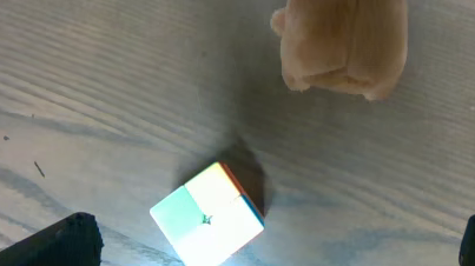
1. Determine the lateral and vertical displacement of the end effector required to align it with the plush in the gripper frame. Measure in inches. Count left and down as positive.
(-1.5, -0.5)
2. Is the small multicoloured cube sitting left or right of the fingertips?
left
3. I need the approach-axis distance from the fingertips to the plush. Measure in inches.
6.0
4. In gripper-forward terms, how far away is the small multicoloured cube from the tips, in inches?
3.9
